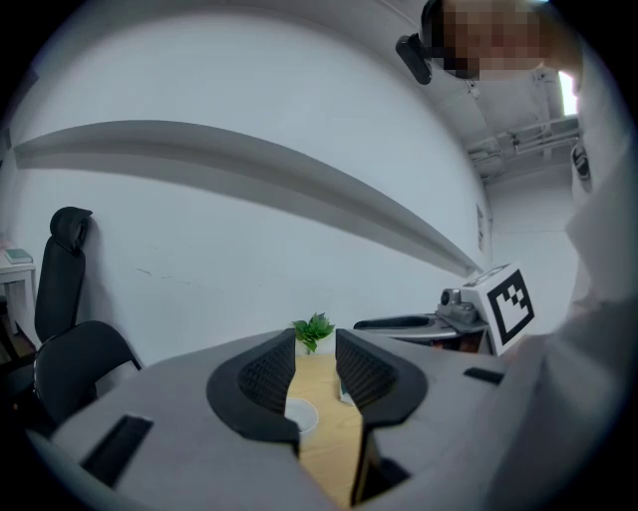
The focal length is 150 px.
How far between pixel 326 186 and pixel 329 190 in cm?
3.1

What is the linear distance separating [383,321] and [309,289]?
0.477m

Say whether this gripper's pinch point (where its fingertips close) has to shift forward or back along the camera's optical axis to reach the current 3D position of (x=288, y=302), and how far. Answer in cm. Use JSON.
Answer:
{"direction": "forward", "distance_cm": 47.9}

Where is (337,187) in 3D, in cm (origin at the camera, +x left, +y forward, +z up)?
(-7.7, 60.5, 29.0)

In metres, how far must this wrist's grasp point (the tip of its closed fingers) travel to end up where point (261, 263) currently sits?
0.493

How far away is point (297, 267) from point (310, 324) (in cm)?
25.1

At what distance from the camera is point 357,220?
0.708m

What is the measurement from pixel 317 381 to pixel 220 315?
1.444ft

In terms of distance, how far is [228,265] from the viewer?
50.2 centimetres

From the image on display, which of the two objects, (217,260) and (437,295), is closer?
(217,260)

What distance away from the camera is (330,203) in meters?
0.653

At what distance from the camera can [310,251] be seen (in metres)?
0.621

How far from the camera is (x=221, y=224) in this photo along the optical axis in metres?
0.489

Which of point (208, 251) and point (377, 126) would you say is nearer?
point (208, 251)

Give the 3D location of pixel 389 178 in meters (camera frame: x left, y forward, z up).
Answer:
(-0.310, 0.589, 0.342)

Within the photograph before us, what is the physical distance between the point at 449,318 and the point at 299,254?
53.0cm

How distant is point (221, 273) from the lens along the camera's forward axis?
0.492m

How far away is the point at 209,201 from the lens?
18.45 inches

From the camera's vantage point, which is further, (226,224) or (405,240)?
(405,240)

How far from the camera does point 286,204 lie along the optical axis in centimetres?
57.9

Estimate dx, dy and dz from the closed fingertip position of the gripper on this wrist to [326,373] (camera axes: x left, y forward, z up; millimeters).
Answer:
(-21, 399, -420)

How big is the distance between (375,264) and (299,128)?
0.690 metres

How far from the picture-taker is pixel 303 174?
55.7 centimetres

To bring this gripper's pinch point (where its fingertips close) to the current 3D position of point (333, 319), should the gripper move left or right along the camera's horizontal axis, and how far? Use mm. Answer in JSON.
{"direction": "right", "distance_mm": 58}

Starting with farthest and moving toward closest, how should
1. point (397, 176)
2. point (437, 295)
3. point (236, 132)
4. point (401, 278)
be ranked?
1. point (437, 295)
2. point (401, 278)
3. point (397, 176)
4. point (236, 132)

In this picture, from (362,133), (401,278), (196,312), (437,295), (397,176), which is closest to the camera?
(196,312)

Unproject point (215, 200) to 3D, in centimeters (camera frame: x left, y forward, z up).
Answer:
(38.5, 47.7, 20.5)
